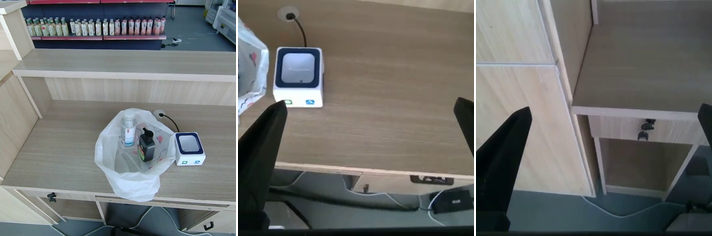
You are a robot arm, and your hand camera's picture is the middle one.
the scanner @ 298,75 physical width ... 97 mm
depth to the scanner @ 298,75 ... 433 mm
